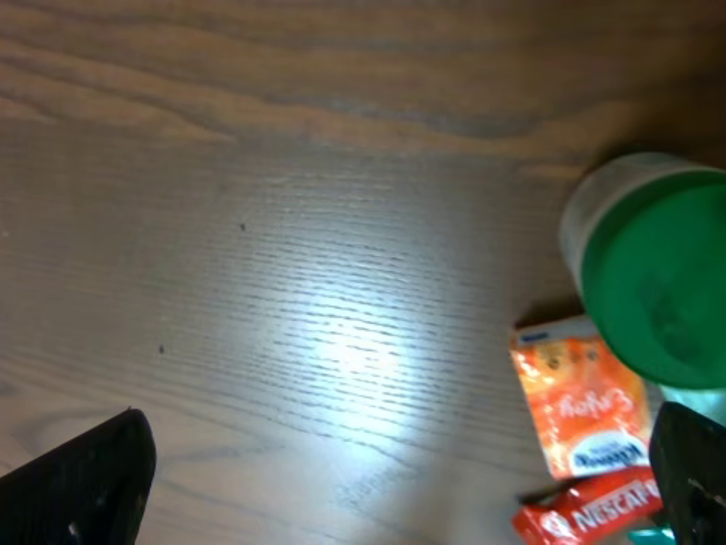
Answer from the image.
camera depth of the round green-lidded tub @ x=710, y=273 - 13.5cm.
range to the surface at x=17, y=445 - 36.7cm.
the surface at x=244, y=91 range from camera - 24.0cm.
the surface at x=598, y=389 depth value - 21.0cm.
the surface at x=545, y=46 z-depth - 20.0cm.
